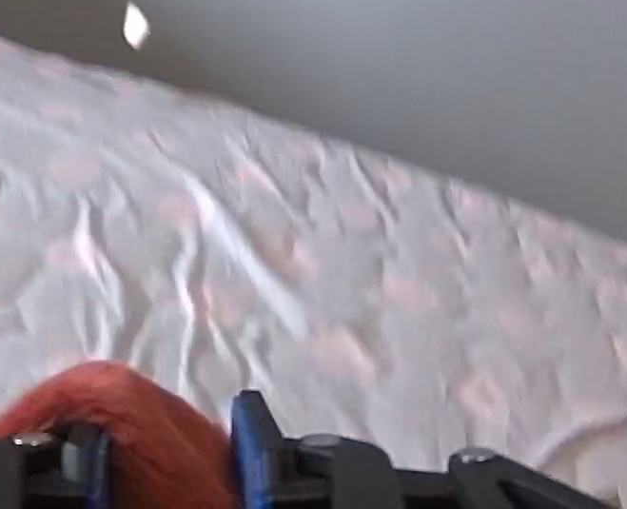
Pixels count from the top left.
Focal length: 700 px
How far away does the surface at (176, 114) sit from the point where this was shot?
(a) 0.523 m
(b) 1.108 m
b

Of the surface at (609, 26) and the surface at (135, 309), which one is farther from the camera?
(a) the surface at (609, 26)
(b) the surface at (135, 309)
a

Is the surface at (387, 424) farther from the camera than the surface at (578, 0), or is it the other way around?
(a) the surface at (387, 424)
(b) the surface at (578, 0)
b

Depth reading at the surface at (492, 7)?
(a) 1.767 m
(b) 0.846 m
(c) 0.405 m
a

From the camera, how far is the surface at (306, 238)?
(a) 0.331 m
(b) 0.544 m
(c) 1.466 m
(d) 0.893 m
d

